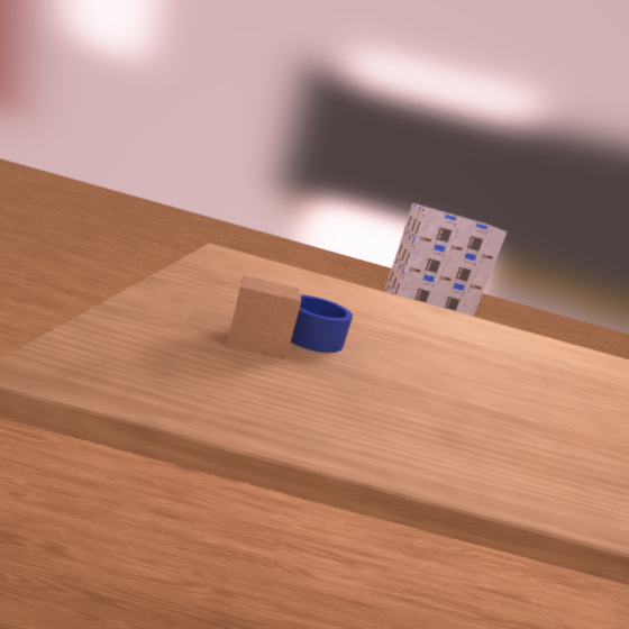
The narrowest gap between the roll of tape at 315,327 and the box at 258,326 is 0.9 cm.
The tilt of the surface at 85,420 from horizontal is 90 deg.
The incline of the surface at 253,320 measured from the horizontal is 90 deg.
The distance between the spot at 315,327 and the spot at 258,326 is 8.7 cm.
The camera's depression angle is 18 deg.
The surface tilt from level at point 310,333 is 90 deg.
